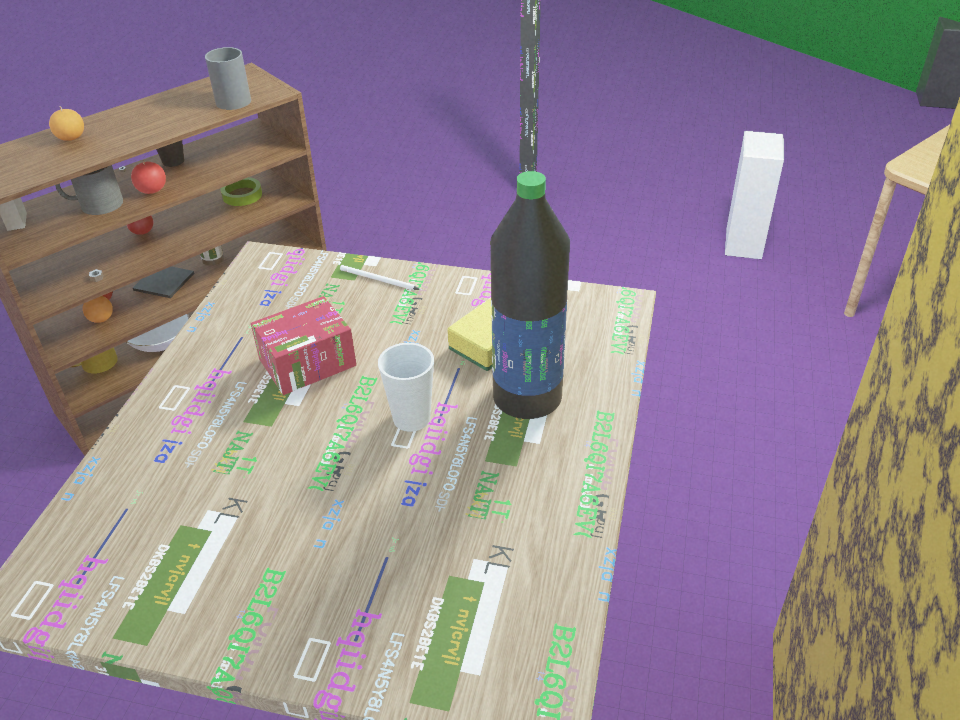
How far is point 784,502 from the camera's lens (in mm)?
2040

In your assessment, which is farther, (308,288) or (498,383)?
(308,288)

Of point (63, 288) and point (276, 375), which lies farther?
point (63, 288)

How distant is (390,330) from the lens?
1254 millimetres

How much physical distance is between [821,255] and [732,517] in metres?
1.10

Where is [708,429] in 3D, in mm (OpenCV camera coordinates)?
(558, 170, 2215)

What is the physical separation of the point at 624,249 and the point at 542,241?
1.89 meters

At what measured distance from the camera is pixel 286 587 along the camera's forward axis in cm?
94.2

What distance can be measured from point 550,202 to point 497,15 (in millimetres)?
1662

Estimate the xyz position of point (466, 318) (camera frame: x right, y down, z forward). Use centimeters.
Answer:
(-1.8, -5.5, 121.1)

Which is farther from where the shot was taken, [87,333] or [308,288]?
[87,333]

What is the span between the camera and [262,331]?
1157 mm

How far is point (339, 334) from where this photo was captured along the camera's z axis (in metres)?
1.15

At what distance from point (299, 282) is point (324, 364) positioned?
0.22 m

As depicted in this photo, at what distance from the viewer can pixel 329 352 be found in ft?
3.81

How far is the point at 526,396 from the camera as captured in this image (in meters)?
1.09

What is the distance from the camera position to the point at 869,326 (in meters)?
2.49
